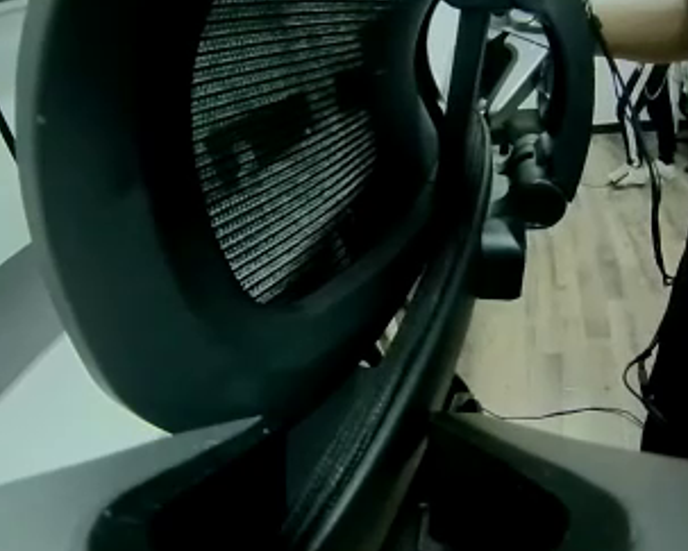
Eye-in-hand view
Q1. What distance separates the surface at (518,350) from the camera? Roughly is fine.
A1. Roughly 119 cm.

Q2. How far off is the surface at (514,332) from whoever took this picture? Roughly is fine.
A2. Roughly 126 cm.

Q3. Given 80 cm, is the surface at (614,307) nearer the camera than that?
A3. No.

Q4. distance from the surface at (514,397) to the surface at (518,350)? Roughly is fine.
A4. Roughly 20 cm.

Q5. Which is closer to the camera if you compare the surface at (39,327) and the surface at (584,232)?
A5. The surface at (39,327).

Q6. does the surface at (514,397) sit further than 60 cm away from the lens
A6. Yes.

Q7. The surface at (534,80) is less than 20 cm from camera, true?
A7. No.

